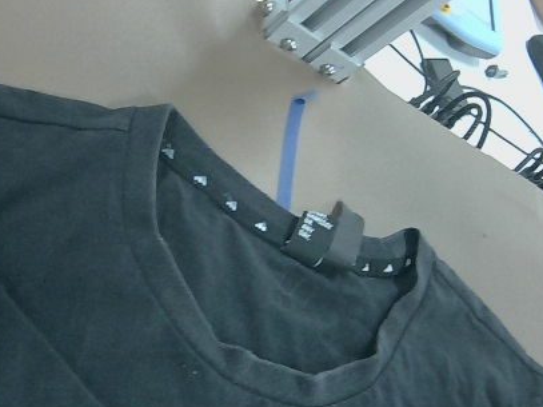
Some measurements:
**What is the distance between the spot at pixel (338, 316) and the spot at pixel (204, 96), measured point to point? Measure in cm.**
Approx. 13.8 centimetres

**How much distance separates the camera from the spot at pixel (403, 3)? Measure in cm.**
Approx. 34.6 centimetres

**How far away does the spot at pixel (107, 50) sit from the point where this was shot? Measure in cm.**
Approx. 30.2 centimetres

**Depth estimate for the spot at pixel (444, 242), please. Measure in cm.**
Approx. 42.5 centimetres

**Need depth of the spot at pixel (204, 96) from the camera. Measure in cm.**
Approx. 33.2 centimetres

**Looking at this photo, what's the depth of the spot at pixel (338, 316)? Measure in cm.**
Approx. 33.2 centimetres

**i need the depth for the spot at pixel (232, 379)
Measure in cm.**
Approx. 27.4 centimetres

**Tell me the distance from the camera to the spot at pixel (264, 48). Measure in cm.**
Approx. 37.2 centimetres

